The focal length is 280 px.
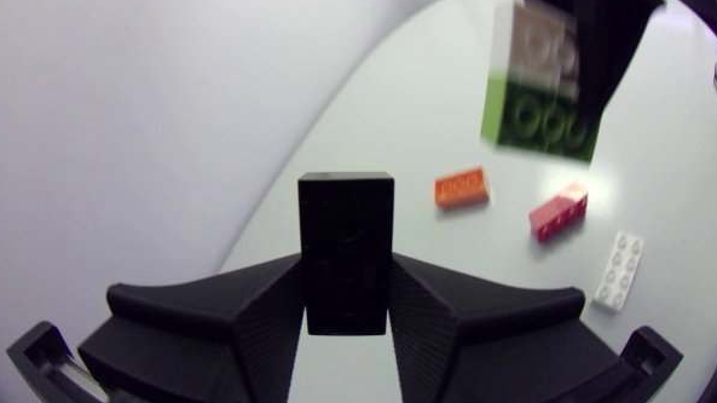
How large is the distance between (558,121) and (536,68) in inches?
1.02

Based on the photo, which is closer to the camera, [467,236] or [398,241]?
[467,236]

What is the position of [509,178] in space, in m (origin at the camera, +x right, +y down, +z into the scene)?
(0.176, -0.024, 0.285)

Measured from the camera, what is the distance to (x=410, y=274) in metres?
0.074

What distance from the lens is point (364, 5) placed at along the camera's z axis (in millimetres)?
719

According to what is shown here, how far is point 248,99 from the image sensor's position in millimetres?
584

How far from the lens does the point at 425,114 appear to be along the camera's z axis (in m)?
0.437

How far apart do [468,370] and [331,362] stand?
0.319m

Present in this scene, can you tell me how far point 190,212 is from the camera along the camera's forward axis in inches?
21.70

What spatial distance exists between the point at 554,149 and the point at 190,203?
652 millimetres

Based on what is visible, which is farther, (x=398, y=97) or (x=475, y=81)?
(x=398, y=97)

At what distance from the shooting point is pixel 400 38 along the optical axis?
0.679m

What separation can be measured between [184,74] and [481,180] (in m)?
0.610

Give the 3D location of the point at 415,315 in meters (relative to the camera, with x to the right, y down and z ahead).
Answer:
(0.015, 0.030, 0.066)

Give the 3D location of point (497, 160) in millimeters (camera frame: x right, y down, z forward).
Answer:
(172, -48, 306)

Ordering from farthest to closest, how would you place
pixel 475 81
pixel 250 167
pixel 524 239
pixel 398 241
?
pixel 250 167 > pixel 475 81 > pixel 398 241 > pixel 524 239

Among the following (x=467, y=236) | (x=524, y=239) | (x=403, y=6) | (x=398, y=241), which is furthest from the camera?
(x=403, y=6)

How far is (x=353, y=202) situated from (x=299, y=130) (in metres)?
0.642

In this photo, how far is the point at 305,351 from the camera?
0.331 metres

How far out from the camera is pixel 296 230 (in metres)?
0.488

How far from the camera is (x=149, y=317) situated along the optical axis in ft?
0.117

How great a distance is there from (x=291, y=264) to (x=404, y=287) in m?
0.035

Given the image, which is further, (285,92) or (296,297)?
(285,92)
